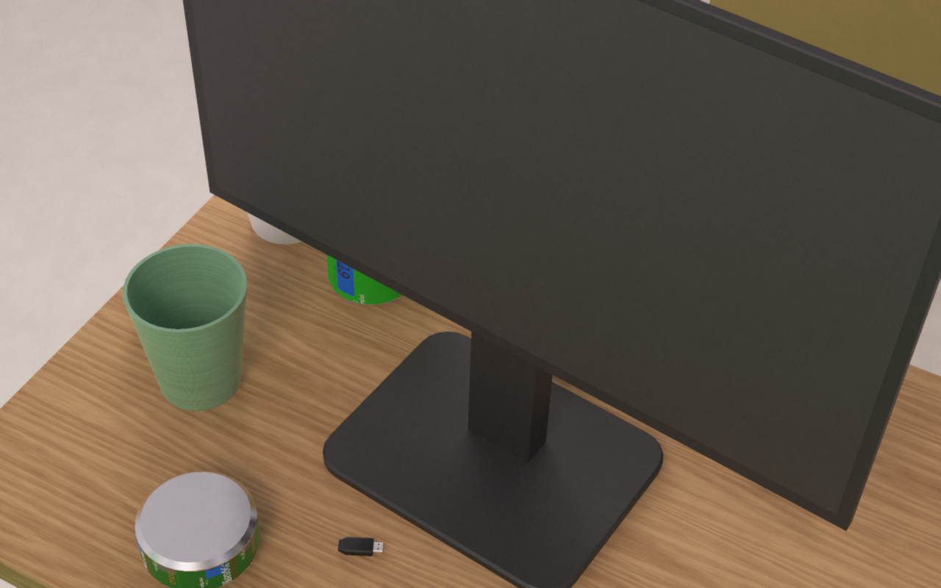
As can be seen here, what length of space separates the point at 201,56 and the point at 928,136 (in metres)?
0.521

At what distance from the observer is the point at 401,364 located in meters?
1.167

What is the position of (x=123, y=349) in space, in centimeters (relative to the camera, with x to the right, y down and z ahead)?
(-28.0, 4.5, 118.4)

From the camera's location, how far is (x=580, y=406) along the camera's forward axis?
114.1 cm

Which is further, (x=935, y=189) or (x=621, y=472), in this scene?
(x=621, y=472)

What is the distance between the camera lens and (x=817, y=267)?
79.8 centimetres

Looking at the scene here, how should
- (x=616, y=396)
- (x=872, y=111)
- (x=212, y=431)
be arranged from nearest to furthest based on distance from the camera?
(x=872, y=111)
(x=616, y=396)
(x=212, y=431)

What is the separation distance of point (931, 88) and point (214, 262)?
1.544 meters

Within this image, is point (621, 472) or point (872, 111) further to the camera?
point (621, 472)

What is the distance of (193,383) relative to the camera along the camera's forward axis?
1.111m

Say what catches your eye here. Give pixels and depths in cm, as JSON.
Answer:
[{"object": "monitor", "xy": [588, 246], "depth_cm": 89.9}, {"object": "can", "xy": [198, 531], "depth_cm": 102.4}]

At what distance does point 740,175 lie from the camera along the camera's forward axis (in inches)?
31.15

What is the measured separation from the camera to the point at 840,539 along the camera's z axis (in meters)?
1.074

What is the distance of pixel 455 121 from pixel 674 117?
0.161 meters

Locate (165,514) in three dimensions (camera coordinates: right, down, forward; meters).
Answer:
(-0.214, 0.155, 1.033)

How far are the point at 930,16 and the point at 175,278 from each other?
1.505 metres

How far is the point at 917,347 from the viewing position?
2.384 metres

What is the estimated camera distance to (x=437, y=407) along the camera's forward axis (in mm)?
1137
